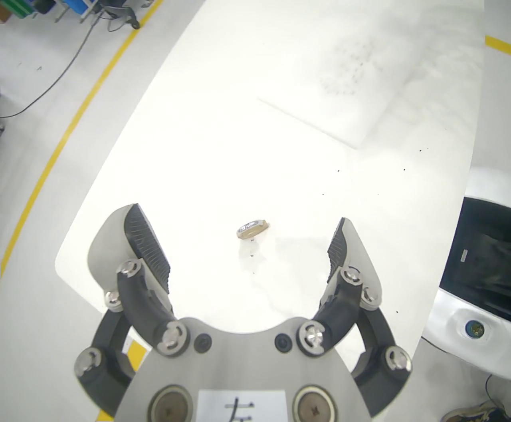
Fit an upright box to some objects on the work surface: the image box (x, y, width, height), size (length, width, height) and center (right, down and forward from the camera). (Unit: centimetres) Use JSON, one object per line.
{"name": "small brown oval object", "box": [237, 220, 32, 19], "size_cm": [4.5, 1.7, 4.0], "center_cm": [-0.3, 2.7, 27.8]}

